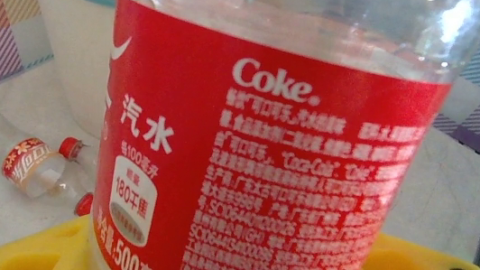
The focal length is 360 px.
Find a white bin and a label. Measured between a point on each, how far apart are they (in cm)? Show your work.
White bin: at (71, 35), depth ≈ 39.4 cm
Label: at (278, 153), depth ≈ 4.7 cm
Offset across the image ≈ 17.3 cm
Depth offset = 39.4 − 4.7 = 34.7 cm
Distance = √(offset across the image² + depth offset²) = √(17.3² + 34.7²) = 38.8 cm
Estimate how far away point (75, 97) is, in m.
0.49
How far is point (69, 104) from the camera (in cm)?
53.6
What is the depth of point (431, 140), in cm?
63.4
